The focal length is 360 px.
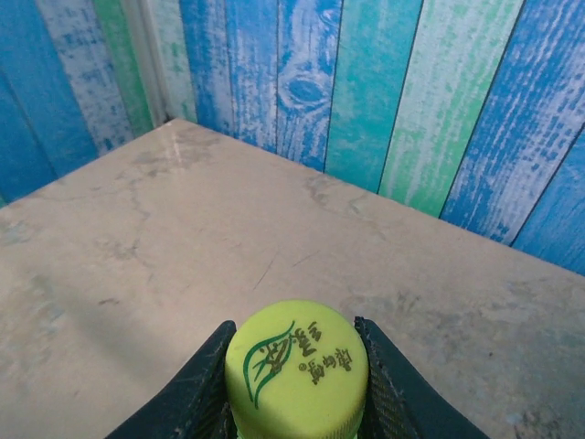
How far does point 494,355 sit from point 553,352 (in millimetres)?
58

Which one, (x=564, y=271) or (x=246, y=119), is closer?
(x=564, y=271)

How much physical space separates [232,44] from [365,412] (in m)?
0.574

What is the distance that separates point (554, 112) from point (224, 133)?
50.4cm

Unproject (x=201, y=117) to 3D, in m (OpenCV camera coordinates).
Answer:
(-0.174, -0.191, 0.684)

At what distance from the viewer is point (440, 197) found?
0.487 m

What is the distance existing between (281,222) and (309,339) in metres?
0.402

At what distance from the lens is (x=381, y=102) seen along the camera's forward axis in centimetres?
46.5

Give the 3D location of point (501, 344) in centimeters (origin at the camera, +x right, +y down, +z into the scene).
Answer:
(20.6, 12.5, 35.0)

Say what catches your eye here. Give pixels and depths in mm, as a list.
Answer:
- yellow-green cap [297, 366]: 72 mm

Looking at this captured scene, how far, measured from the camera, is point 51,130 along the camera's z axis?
22.47 inches

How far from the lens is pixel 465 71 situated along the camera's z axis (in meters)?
0.389

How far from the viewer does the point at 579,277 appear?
1.351ft

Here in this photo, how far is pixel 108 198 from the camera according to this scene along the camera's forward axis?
51.2 centimetres

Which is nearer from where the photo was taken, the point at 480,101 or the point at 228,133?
the point at 480,101

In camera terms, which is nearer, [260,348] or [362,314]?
[260,348]

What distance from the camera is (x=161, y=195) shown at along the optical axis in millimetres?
518

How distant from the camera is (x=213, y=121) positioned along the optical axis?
67.0 centimetres
